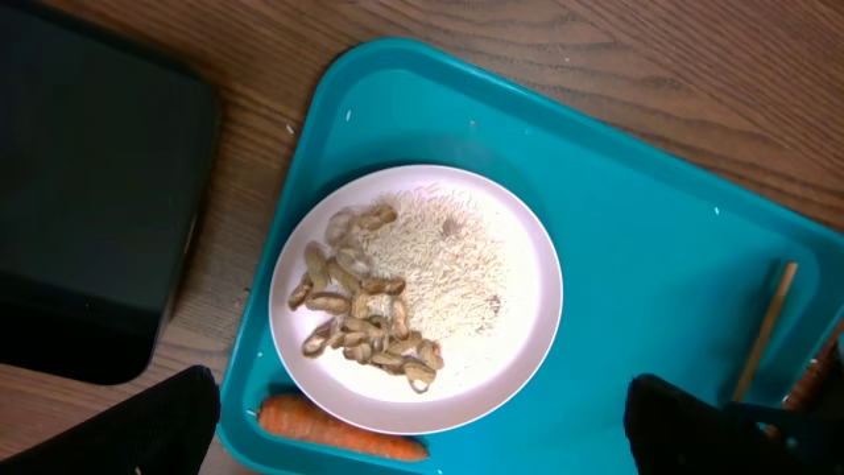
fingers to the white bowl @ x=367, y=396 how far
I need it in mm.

219 millimeters

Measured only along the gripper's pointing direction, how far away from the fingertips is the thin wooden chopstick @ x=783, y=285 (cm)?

20.2 centimeters

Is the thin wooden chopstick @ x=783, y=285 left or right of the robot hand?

right

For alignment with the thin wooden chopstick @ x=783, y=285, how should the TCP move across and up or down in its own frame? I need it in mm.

right 273 millimeters and down 101 millimeters

